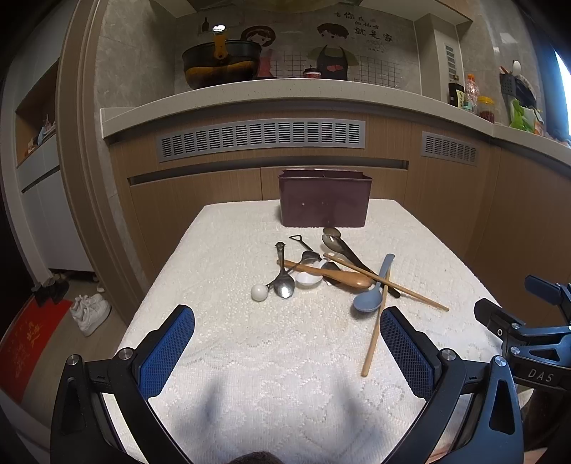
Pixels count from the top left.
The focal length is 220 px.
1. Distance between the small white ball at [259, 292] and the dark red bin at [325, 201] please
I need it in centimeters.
23.3 cm
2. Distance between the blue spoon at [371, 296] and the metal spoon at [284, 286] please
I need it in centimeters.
11.4 cm
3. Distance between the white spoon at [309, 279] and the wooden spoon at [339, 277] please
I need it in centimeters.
4.2 cm
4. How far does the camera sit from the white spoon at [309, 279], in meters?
0.296 m
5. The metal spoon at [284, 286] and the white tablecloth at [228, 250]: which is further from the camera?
the white tablecloth
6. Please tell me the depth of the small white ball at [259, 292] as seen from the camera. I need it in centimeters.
27.0 cm
